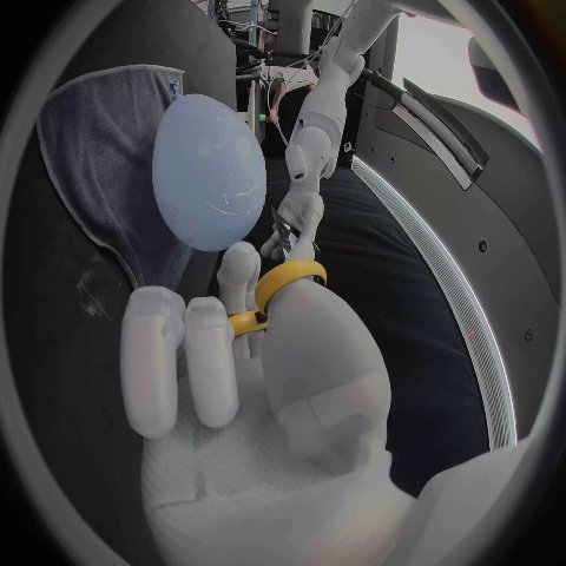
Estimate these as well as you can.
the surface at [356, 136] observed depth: 2155 mm
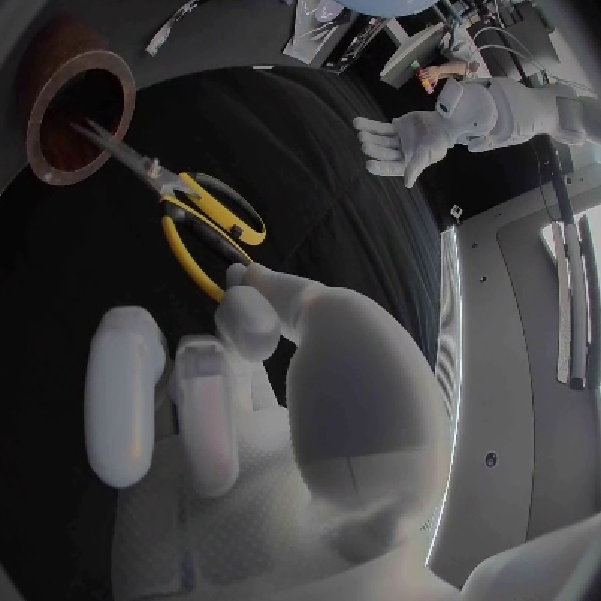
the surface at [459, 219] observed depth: 2251 mm
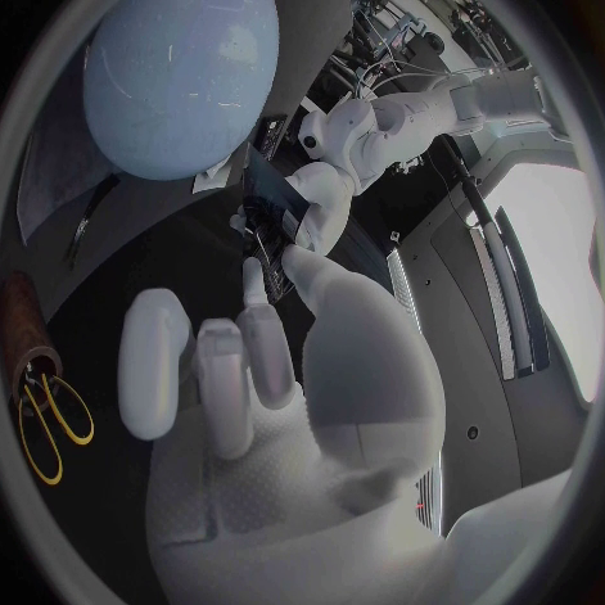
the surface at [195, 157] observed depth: 97 mm
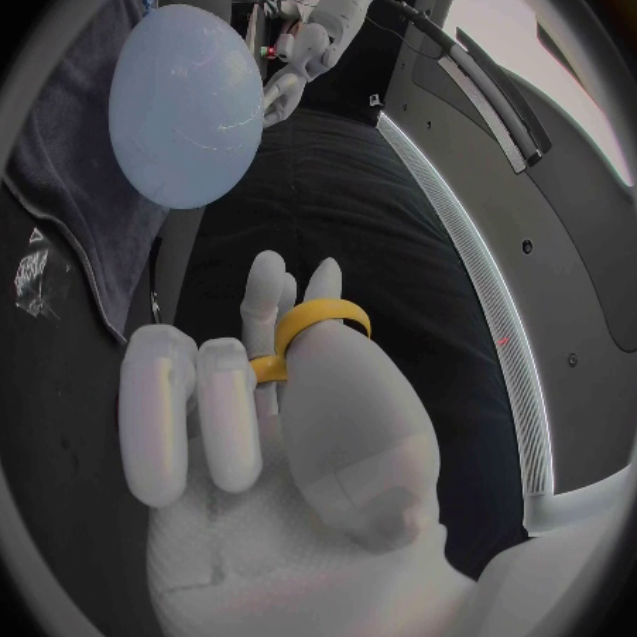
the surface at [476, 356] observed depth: 925 mm
